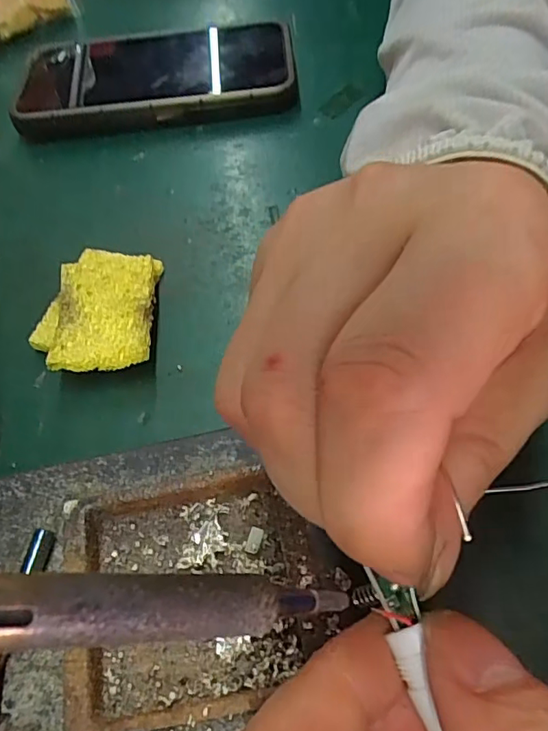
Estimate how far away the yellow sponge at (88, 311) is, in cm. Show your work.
Edges: (28, 339), (151, 339)
Real size across the line of sight ≈ 5.1 cm
Size in the image = 151 - 28 = 123 px
Focal length ≈ 540 px
Depth = focal length × real size / size in the image = 540 × 5.1 / 123 = 22.4 cm
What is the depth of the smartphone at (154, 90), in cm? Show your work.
Edges: (14, 102), (296, 68)
Real size across the line of sight ≈ 15.9 cm
Size in the image = √((296 - 14)² + (102 - 68)²) = 284 px
Depth = focal length × real size / size in the image = 540 × 15.9 / 284 = 30.2 cm
